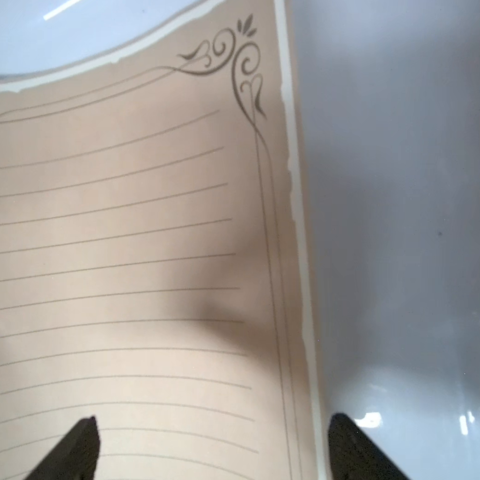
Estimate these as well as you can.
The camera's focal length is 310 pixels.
(1) In this picture, the paper at x=84, y=228 is left of the gripper or right?
(a) left (b) right
Solution: (a) left
(2) How far should I advance the hand so its fingertips are level with the paper at x=84, y=228?
(a) 7 cm (b) 3 cm (c) 2 cm
Solution: (a) 7 cm
(3) Please tell me how far I should go up or down in the gripper frame to center on the paper at x=84, y=228.
(a) down: 4 cm (b) up: 4 cm
Solution: (b) up: 4 cm
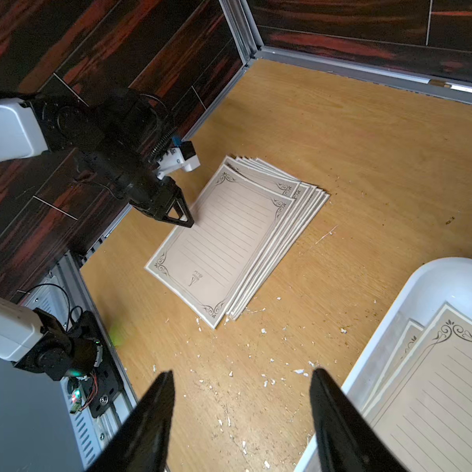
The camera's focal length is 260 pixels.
(4) In this picture, the stationery paper sheet at x=202, y=261 is left of the gripper or right?
(a) right (b) left
Solution: (b) left
(5) How far should I advance the hand so its fingertips are level with the stationery paper sheet at x=202, y=261?
(a) 75 cm (b) 19 cm (c) 37 cm (d) 9 cm
Solution: (c) 37 cm
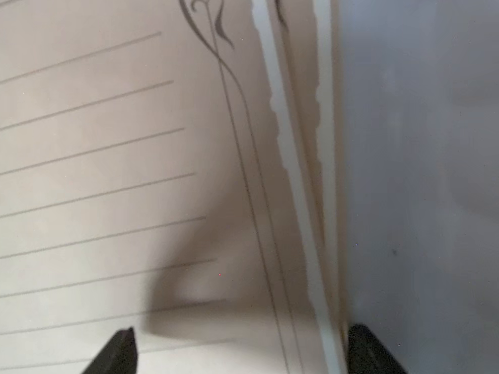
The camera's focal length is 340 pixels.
(6) In this picture, the paper at x=19, y=184 is left of the gripper or right?
(a) right (b) left
Solution: (b) left
(7) How far should I advance the hand so its fingertips are level with the paper at x=19, y=184?
(a) 18 cm (b) 2 cm (c) 9 cm (d) 4 cm
Solution: (b) 2 cm
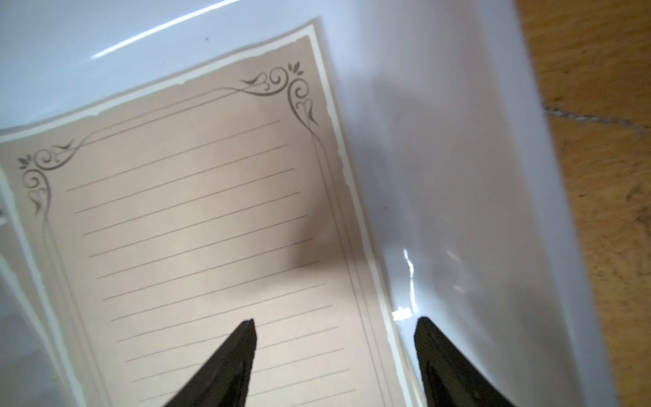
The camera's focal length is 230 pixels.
(8) In this picture, the paper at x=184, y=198 is left of the gripper or right?
(a) left (b) right
Solution: (a) left
(9) How far should I advance the hand so its fingertips are level with the paper?
(a) 5 cm (b) 3 cm
Solution: (a) 5 cm
